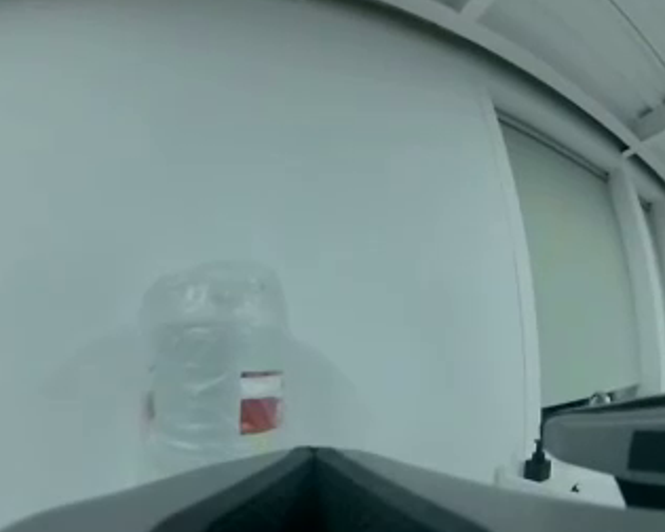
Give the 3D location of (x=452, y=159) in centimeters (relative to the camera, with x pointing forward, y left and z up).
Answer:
(117.8, -46.5, 41.6)

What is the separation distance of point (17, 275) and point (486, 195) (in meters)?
1.543

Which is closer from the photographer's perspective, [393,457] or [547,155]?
[393,457]

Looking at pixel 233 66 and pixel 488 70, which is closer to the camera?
pixel 233 66

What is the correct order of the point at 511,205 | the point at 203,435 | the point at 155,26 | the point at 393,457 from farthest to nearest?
the point at 511,205 > the point at 155,26 > the point at 393,457 > the point at 203,435

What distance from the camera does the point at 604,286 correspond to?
5.559 ft

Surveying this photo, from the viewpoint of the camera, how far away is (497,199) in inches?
47.72

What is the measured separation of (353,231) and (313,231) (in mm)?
123

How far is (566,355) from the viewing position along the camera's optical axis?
1371 mm

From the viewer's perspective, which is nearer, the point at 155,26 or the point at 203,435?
the point at 203,435

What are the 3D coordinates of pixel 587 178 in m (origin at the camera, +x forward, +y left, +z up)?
(2.007, -1.894, 0.679)

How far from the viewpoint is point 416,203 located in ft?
3.424

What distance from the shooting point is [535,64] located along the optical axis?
146.6 centimetres

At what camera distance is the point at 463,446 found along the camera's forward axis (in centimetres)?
85.3

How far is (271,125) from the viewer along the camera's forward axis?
0.942m

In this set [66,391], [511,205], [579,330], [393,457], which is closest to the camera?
[66,391]

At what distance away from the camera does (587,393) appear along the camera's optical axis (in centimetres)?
137.6

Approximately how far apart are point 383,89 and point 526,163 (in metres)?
1.072

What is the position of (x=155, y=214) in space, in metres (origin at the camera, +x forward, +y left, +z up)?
(0.750, 0.455, 0.140)

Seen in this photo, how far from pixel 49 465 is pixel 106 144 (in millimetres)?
848

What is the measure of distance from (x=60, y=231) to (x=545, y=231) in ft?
6.759

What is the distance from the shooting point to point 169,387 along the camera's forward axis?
1.391 feet

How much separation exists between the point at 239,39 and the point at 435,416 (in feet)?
4.712
